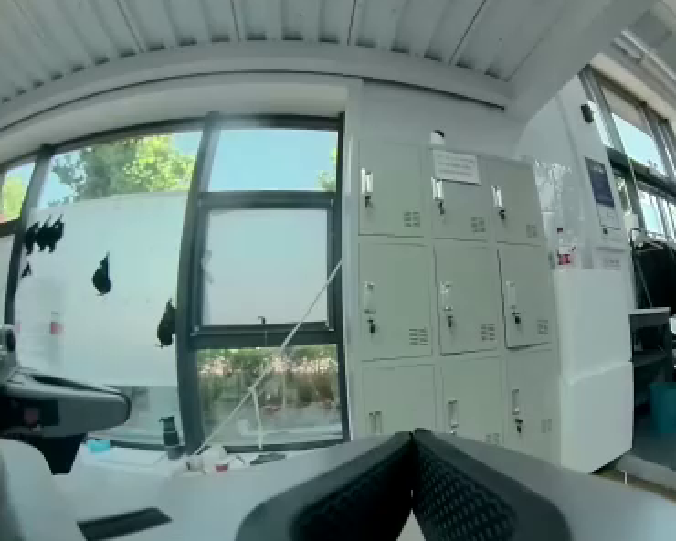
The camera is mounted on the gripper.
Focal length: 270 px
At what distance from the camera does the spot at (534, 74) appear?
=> 1405 mm
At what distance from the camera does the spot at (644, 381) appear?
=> 908 mm
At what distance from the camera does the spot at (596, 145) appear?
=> 1759 mm
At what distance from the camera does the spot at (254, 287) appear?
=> 1727 mm
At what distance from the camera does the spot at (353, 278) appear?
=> 978 mm
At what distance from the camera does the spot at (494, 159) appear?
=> 1108 mm
